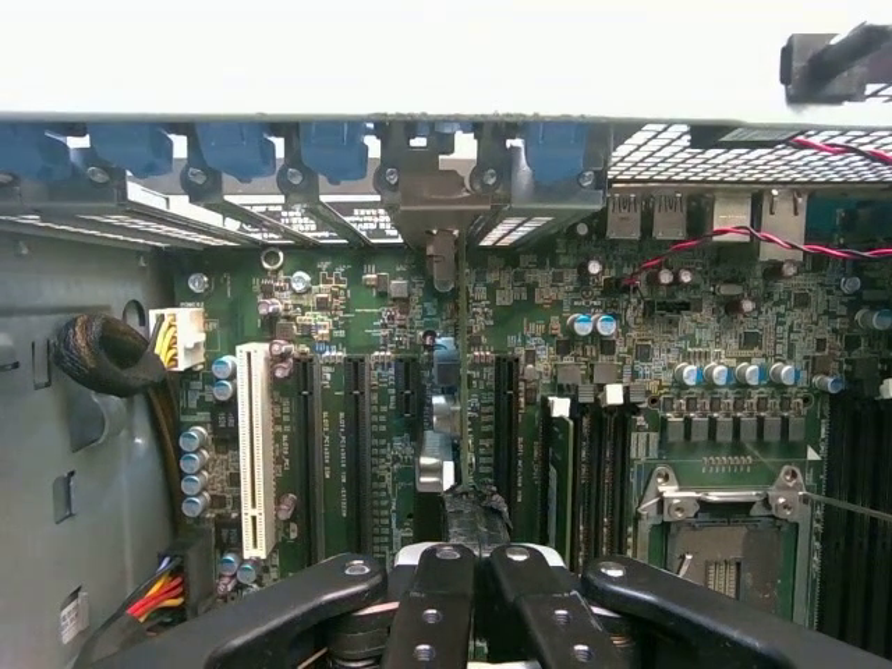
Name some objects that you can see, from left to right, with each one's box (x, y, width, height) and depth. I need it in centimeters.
- blue plastic clip: [0, 123, 72, 58]; 10.3 cm
- black braided cable: [53, 314, 113, 83]; 16.8 cm
- blue plastic clip: [86, 123, 87, 55]; 10.4 cm
- white power connector: [149, 308, 57, 63]; 20.8 cm
- green motherboard: [176, 234, 710, 388]; 22.6 cm
- blue plastic clip: [195, 123, 81, 60]; 10.2 cm
- blue plastic clip: [300, 121, 68, 63]; 10.4 cm
- blue plastic clip: [523, 121, 65, 63]; 10.5 cm
- green RAM module: [544, 397, 32, 167]; 20.9 cm

